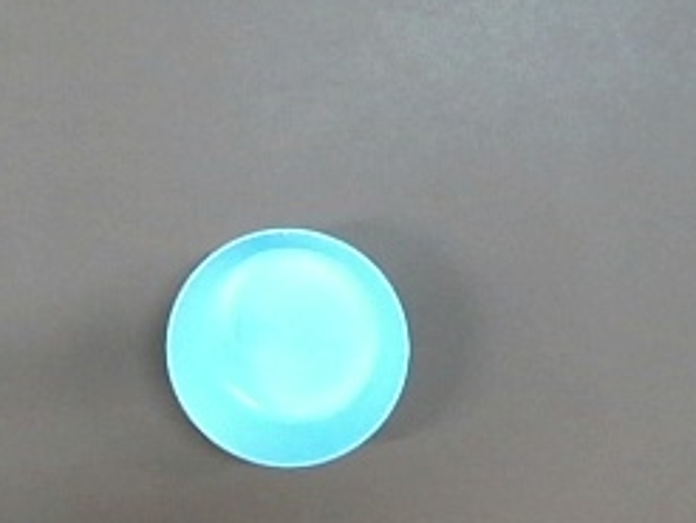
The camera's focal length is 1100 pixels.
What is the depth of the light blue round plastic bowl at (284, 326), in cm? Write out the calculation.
Actual span ~ 12.6 cm
Opposite edges: (168, 349), (408, 349)
Span in the image = 408 - 168 = 240 px
Distance = focal length * actual span / span in the image = 1100 * 12.6 / 240 = 57.8 cm
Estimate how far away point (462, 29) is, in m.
0.55
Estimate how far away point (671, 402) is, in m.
0.59
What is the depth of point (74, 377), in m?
0.59
